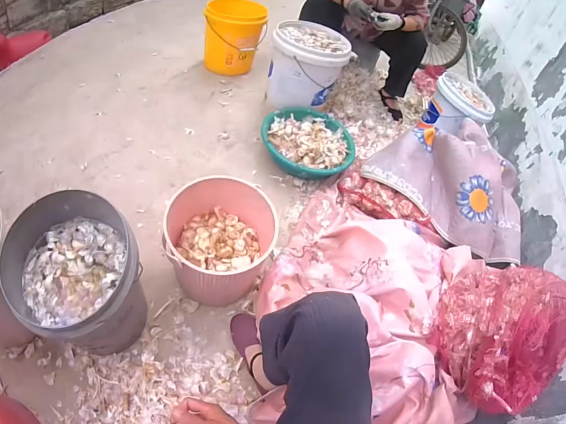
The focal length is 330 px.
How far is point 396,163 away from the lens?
1010mm

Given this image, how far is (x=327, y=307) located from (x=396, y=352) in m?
0.36

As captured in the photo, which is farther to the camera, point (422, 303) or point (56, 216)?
point (422, 303)

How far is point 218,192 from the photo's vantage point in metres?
0.82

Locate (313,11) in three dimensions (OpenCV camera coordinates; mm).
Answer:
(132, -860, 1196)

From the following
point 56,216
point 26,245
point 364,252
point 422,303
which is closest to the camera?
point 26,245

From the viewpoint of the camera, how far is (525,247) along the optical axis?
90.3cm

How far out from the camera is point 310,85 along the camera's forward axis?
114.6 centimetres

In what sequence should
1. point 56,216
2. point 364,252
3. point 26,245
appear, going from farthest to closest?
point 364,252 → point 56,216 → point 26,245

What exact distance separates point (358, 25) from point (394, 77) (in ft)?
1.01

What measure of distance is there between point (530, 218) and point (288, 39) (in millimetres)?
1114

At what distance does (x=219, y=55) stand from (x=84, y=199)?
38.31 inches

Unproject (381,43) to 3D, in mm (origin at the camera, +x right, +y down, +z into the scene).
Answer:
(476, -821, 1375)

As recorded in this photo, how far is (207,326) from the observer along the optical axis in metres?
0.77

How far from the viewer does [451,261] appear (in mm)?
822

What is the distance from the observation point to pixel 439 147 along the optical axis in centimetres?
97.3

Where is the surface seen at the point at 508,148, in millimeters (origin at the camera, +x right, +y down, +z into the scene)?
(1148, -329, 1344)

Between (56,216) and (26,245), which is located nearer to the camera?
(26,245)

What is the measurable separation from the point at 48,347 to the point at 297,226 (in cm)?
79.2

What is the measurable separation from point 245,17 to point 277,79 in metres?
0.34

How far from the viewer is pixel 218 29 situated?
1.19m

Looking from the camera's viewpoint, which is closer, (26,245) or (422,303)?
(26,245)

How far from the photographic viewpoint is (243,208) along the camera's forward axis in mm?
858
